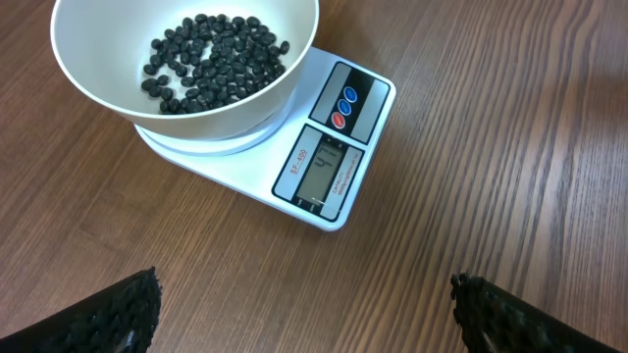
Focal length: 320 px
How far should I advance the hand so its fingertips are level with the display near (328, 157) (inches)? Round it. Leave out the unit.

7

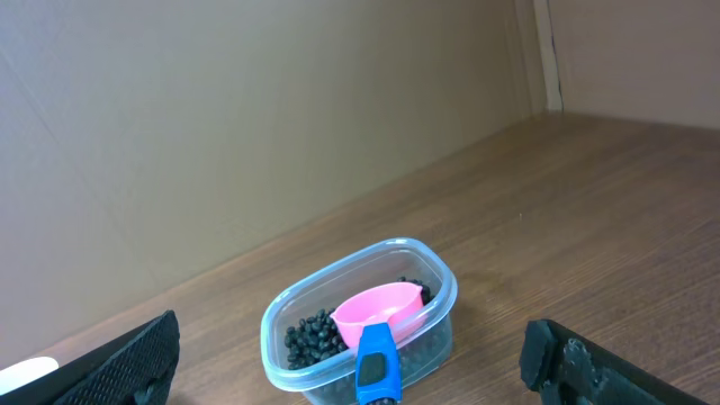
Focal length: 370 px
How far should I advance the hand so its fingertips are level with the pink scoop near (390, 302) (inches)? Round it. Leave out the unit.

6

